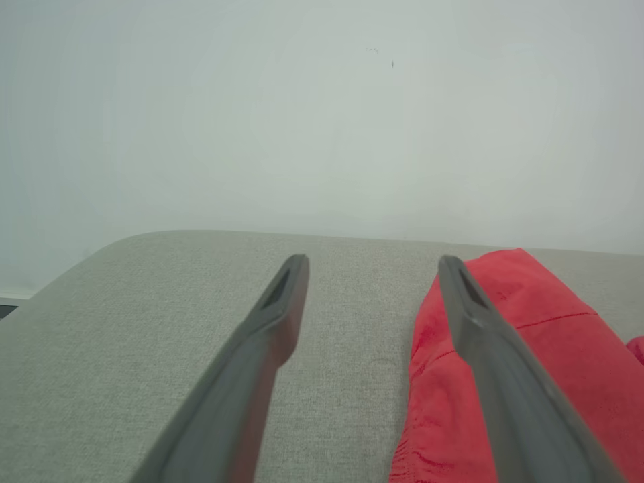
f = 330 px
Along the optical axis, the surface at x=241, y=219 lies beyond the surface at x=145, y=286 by 30.2 centimeters.
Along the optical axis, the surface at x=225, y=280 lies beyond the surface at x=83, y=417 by 13.7 centimeters.
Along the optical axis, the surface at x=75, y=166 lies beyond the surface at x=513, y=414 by 59.3 centimeters.
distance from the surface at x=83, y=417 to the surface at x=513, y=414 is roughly 27.7 centimeters
